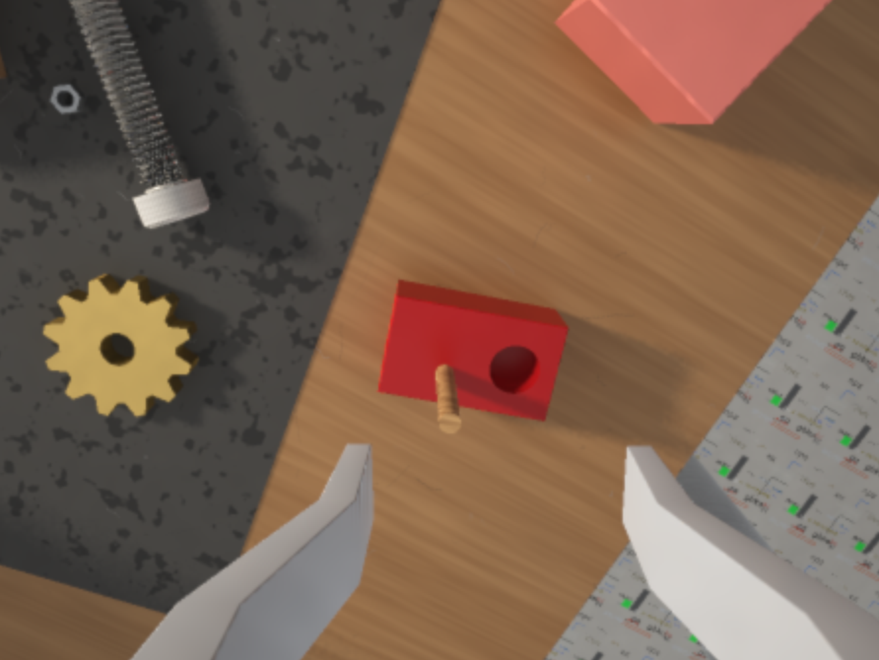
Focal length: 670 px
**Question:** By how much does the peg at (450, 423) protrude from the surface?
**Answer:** 1.7 in

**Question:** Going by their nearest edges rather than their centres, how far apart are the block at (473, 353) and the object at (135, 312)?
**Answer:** 3.0 in

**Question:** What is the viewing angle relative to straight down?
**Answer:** 18 deg

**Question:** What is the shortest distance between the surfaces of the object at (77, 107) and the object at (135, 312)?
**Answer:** 2.5 in

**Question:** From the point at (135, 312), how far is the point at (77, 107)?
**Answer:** 3.1 in

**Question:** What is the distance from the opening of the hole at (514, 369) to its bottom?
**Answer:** 0.6 in

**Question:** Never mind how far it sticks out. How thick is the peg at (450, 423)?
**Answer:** 0.3 in

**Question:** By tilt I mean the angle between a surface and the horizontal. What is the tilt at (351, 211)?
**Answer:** 1 deg

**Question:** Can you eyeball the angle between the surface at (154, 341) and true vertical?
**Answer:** 90 deg

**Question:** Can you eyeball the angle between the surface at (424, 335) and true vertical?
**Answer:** 90 deg

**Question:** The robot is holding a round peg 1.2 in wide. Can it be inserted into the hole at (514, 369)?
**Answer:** No

